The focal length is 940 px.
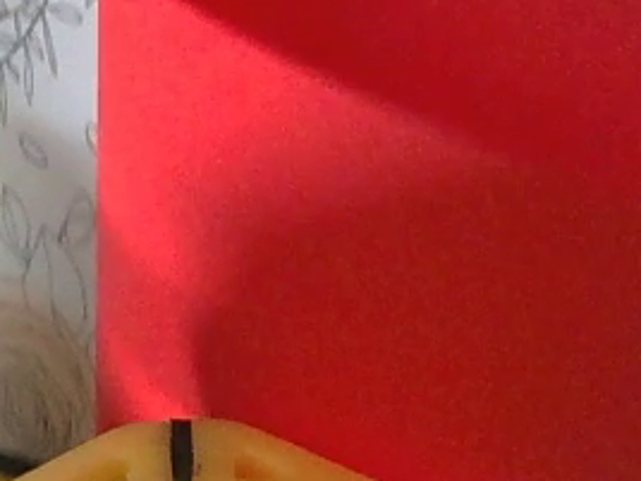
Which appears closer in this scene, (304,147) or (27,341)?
(304,147)

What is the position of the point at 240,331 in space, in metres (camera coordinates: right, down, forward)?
(-0.008, 0.009, 0.092)

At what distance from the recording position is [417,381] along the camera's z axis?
85mm

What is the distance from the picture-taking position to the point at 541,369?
79 mm

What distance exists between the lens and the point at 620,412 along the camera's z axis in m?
0.078

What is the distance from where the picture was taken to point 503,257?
76 millimetres

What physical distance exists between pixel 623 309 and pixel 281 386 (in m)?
0.033

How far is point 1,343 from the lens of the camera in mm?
164

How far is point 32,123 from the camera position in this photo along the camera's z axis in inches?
5.75

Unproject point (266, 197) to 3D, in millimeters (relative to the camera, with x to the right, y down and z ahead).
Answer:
(-5, -4, 85)

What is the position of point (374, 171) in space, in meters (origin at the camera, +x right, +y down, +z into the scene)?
(0.004, -0.006, 0.079)

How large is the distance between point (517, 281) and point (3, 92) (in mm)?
102

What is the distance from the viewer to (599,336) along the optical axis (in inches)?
2.97

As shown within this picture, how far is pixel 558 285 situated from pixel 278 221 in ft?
0.080

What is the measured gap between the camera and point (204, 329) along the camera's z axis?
0.095 m

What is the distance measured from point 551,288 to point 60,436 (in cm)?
10.9

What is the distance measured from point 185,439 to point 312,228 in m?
0.023

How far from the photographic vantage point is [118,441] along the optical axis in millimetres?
86
